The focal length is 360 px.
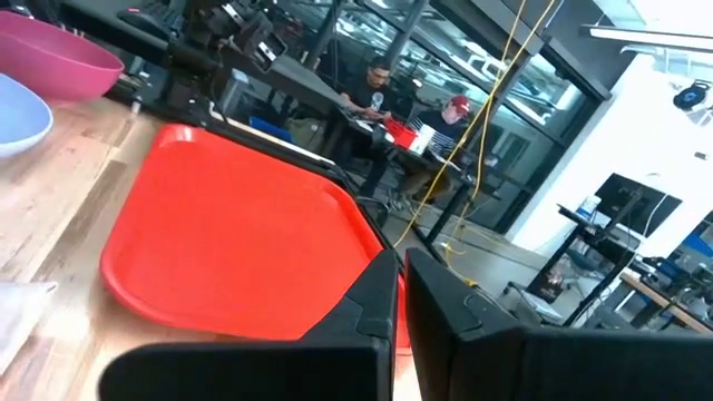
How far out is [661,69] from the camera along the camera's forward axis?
4.52 m

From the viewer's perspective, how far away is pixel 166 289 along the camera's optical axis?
313 millimetres

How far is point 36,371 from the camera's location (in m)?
0.21

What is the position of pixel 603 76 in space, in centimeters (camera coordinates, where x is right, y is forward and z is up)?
(302.1, 450.5, 157.3)

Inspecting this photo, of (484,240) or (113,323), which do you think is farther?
(484,240)

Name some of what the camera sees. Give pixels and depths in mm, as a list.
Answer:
- bowl [61, 61]: 443 mm
- whole tray [233, 241]: 428 mm

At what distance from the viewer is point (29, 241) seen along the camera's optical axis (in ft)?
0.93

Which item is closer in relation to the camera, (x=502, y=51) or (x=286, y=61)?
(x=286, y=61)

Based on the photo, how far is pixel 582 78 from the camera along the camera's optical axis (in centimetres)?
444.7

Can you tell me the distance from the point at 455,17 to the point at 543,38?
111.5 cm

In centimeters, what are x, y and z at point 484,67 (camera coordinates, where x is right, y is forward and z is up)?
(135.7, 406.0, 150.9)

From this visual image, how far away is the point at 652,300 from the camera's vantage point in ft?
7.84

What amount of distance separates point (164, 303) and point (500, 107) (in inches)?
184.13

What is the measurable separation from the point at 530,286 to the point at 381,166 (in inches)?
75.31

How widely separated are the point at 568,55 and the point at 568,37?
0.20 metres

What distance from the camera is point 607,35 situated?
3.09m

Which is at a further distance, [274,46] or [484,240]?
[484,240]

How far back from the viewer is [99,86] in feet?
1.65
